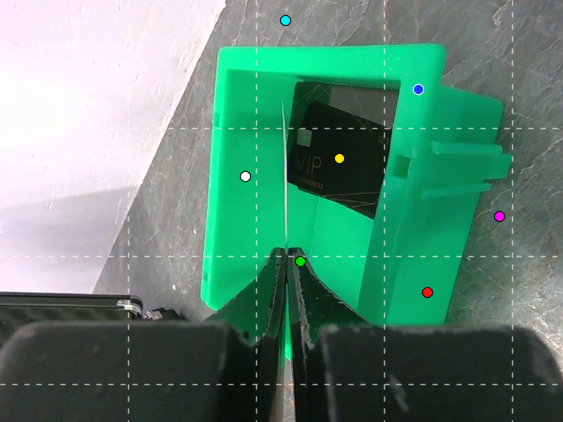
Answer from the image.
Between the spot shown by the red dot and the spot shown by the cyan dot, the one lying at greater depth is the spot shown by the cyan dot.
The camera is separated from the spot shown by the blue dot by 10.8 centimeters.
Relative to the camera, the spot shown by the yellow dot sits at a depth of 18.6 centimeters.
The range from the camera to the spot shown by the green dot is 12.3 centimeters.
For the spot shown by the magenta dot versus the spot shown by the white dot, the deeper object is the spot shown by the white dot.
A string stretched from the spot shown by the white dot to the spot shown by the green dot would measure 9.6 centimeters.
